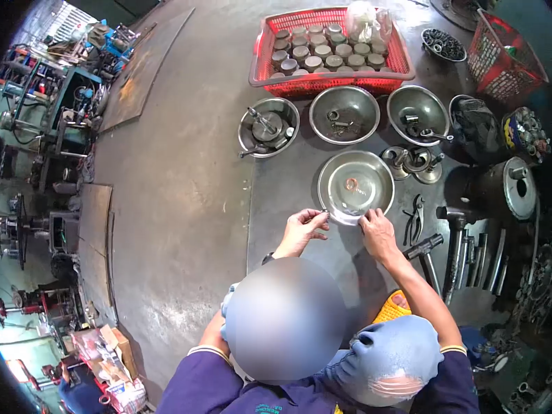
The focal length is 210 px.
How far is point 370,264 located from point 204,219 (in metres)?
0.561

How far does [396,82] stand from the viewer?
469mm

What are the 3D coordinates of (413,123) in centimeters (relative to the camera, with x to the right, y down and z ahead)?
(40.3, -25.0, 49.5)

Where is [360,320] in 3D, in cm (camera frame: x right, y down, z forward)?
(24.1, 33.6, 52.1)

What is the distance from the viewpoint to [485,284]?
38.2 centimetres

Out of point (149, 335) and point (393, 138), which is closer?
point (393, 138)

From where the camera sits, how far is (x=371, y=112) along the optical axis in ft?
1.741

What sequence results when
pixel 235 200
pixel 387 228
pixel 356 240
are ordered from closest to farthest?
pixel 387 228
pixel 356 240
pixel 235 200

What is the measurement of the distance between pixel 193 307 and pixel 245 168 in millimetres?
571

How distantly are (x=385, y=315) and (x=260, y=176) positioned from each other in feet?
1.789

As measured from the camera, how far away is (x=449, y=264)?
1.443ft

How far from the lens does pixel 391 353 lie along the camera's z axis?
0.161 m

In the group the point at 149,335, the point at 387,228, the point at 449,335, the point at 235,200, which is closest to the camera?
the point at 449,335

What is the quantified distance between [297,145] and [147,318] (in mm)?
1053

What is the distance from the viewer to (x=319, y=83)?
1.737 ft

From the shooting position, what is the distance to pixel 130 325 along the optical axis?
0.872 metres

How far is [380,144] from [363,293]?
433 millimetres

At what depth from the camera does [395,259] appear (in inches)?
15.63

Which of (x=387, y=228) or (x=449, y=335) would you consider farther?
(x=387, y=228)

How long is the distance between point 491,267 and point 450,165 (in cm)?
37.2

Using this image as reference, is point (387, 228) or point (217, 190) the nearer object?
point (387, 228)

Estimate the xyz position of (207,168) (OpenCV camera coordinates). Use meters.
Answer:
(-0.252, -0.141, 0.738)

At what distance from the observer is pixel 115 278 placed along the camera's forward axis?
0.906 meters
